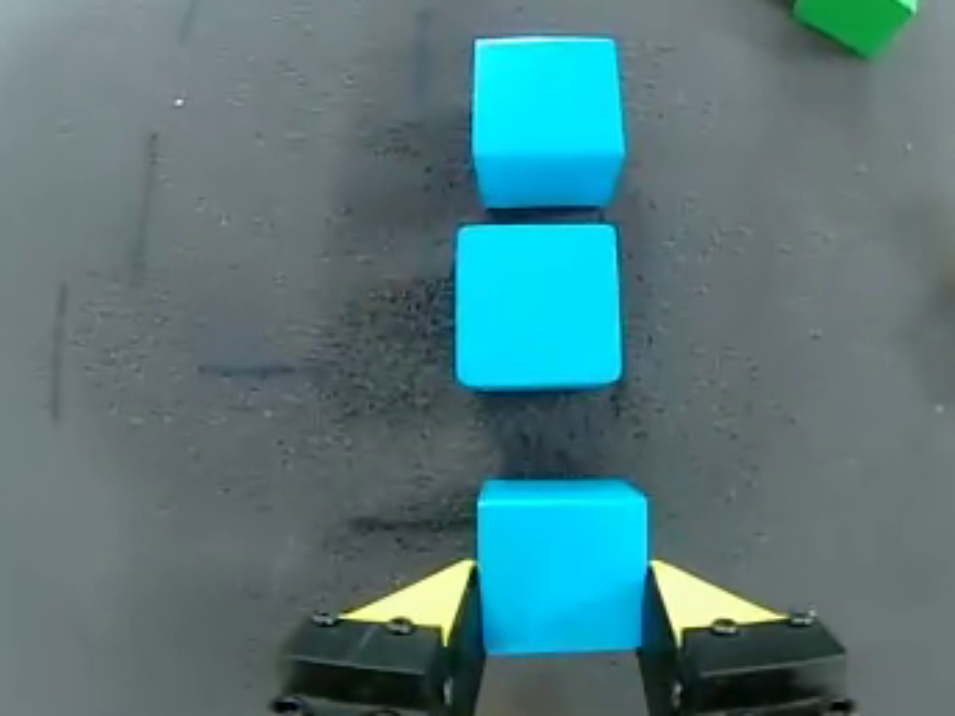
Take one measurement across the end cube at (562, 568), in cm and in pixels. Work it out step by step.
Physical size ≈ 3.1 cm
Edge pixels: (478, 568), (648, 568)
Size in pixels = 648 - 478 = 170 px
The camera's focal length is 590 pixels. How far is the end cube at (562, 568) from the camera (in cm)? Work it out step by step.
Depth = focal length · physical size / size in pixels = 590 · 3.1 / 170 = 10.8 cm
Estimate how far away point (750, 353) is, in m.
0.139
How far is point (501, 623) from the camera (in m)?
0.099
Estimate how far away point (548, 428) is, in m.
0.135
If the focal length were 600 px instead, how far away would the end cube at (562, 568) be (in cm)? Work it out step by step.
Depth = focal length · physical size / size in pixels = 600 · 3.1 / 170 = 10.9 cm
